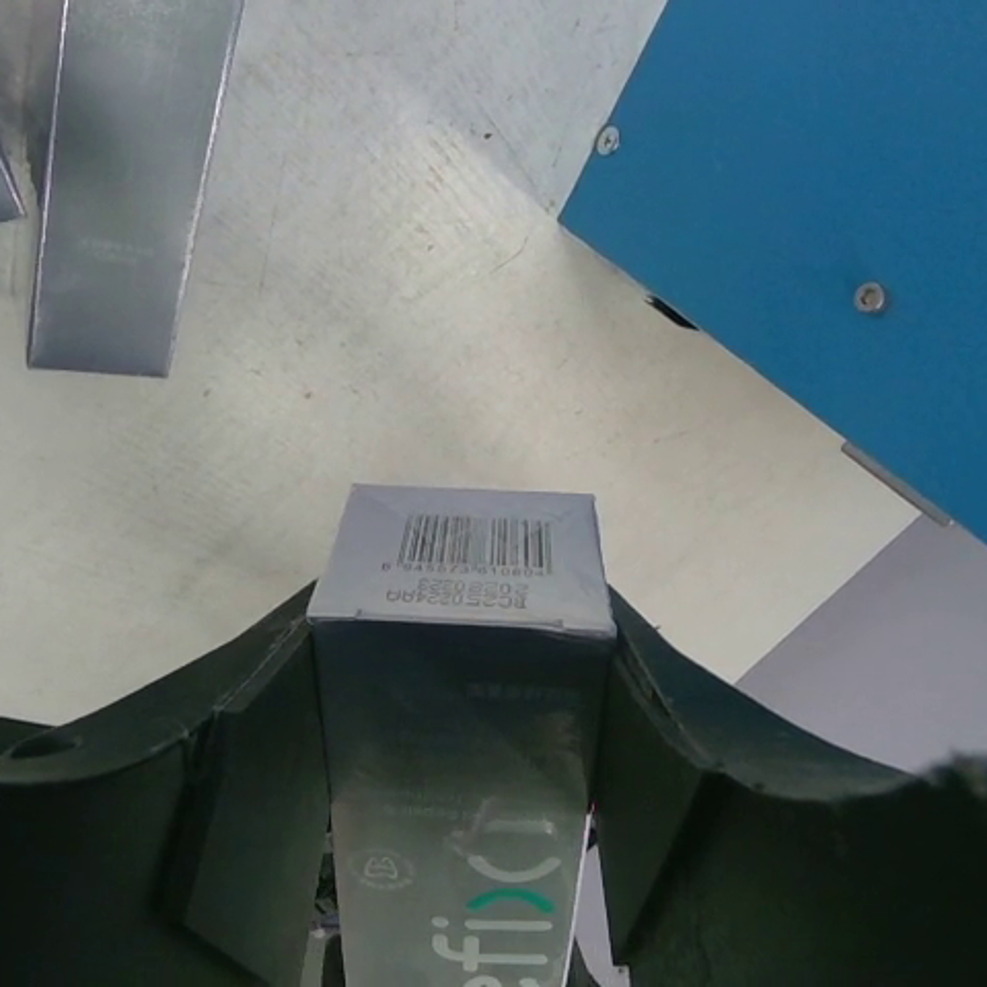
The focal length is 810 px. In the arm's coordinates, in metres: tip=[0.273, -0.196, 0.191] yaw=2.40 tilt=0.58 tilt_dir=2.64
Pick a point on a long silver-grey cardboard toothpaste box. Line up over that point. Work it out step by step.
Long silver-grey cardboard toothpaste box: pixel (461, 617)
Spot straight below the gripper: (192, 238)
Offset right in the picture ≈ -0.013 m, ignoring height (the point only appears right of the landing spot because of the viewpoint)
Offset up in the picture ≈ 0.026 m, ignoring height (the point only appears below the landing spot because of the viewpoint)
Picture right, in the arm's axes = (cos(yaw), sin(yaw)) = (cos(2.40), sin(2.40)) = (-0.737, 0.675)
Picture up, in the arm's axes = (-sin(yaw), cos(yaw)) = (-0.675, -0.737)
Move = offset right · picture right + offset up · picture up = -0.013 · (-0.737, 0.675) + 0.026 · (-0.675, -0.737) = (-0.008, -0.028) m
Target = tip + move = (0.273, -0.196) + (-0.008, -0.028) = (0.265, -0.224) m
Length of the move = √((-0.008)² + (-0.028)²) = 0.029 m
Already lined up (within 0.02 m)? 0.029 ≥ 0.02, so no
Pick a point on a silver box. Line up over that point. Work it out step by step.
Silver box: pixel (132, 72)
Spot straight below the gripper: (192, 238)
Offset right in the picture ≈ -0.012 m
Offset up in the picture ≈ 0.060 m
Picture right, in the arm's axes = (cos(yaw), sin(yaw)) = (cos(2.40), sin(2.40)) = (-0.737, 0.675)
Picture up, in the arm's axes = (-sin(yaw), cos(yaw)) = (-0.675, -0.737)
Move = offset right · picture right + offset up · picture up = -0.012 · (-0.737, 0.675) + 0.060 · (-0.675, -0.737) = (-0.032, -0.052) m
Target = tip + move = (0.273, -0.196) + (-0.032, -0.052) = (0.241, -0.248) m
Length of the move = √((-0.032)² + (-0.052)²) = 0.061 m
Already lined up (within 0.02 m)? 0.061 ≥ 0.02, so no
